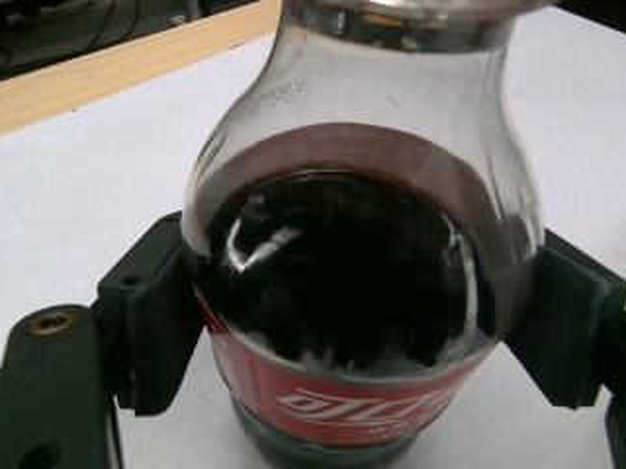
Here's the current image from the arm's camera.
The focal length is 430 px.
### Give me the range from the camera to point (239,227). Roughly is fine. Use a full sentence.
The distance between the lens and point (239,227) is 71 millimeters.

### Work out how far point (374,253) is from the camera's viewpoint. Roughly is fine. Use a full sentence.
Seen from the camera, point (374,253) lies at a depth of 66 millimeters.

### Camera-wise, point (122,36) or point (286,143), which is closer? Use a full sentence.
Point (122,36) and point (286,143) differ in depth, and the closer of them is point (286,143).

